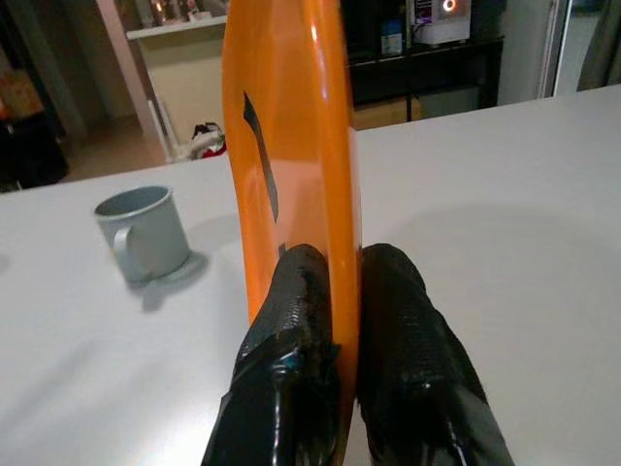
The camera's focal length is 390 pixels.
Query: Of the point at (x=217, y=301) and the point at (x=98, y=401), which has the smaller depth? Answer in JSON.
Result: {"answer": "point at (x=98, y=401)"}
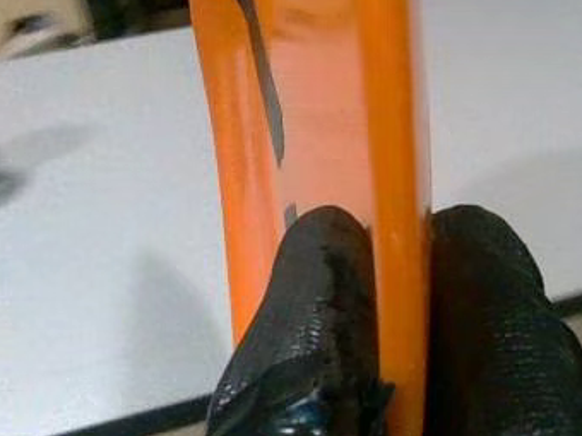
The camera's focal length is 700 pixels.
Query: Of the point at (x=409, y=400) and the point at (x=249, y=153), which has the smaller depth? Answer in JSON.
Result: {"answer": "point at (x=409, y=400)"}
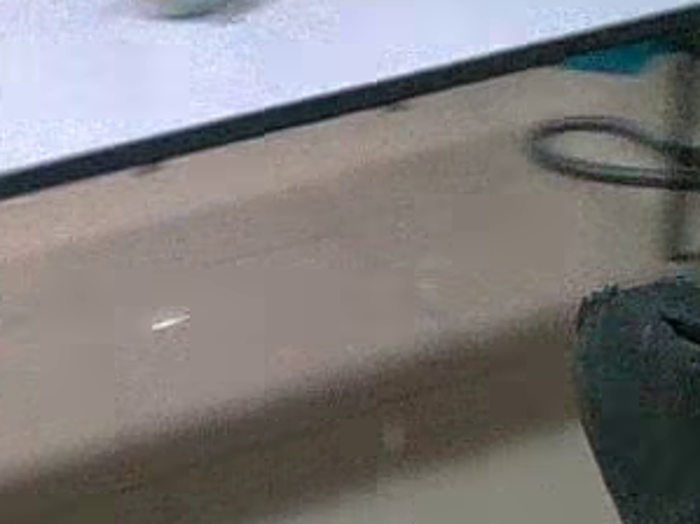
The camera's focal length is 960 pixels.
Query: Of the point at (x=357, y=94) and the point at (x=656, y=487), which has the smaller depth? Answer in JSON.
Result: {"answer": "point at (x=656, y=487)"}
